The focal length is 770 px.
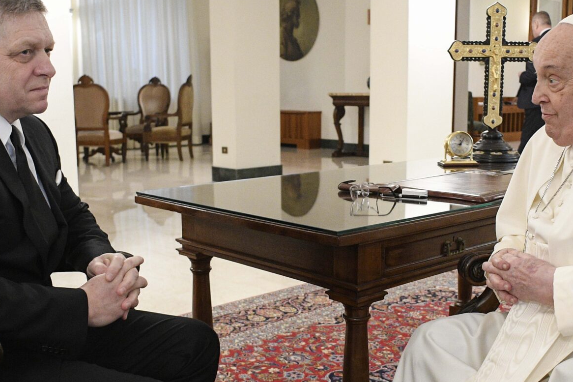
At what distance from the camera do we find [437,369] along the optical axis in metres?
1.91

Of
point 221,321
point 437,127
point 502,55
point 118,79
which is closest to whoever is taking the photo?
point 502,55

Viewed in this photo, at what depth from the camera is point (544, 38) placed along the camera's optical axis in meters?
1.84

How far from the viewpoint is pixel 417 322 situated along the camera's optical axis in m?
4.00

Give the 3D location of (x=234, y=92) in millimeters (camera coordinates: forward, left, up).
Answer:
(9230, 618, 1176)

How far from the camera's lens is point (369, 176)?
2.97 m

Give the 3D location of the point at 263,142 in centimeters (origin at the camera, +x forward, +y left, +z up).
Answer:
(963, 29, 61)

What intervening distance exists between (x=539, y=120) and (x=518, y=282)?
456cm

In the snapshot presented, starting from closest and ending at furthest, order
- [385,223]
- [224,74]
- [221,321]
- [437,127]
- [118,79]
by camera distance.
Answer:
[385,223] → [221,321] → [437,127] → [224,74] → [118,79]

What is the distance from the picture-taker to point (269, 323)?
4.00 metres

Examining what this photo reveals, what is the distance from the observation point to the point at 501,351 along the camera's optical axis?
182cm

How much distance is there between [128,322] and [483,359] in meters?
0.94

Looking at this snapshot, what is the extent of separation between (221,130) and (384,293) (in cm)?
752

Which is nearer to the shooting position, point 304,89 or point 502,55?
point 502,55

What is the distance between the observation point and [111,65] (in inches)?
538

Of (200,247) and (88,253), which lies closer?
(88,253)

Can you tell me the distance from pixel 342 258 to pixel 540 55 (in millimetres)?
719

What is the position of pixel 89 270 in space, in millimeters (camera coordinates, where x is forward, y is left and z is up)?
(2052, 528, -214)

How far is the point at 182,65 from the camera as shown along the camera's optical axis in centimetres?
1469

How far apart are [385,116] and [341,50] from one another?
609 cm

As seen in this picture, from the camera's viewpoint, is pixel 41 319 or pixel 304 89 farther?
pixel 304 89

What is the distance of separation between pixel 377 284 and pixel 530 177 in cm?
51

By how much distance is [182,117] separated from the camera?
40.1ft
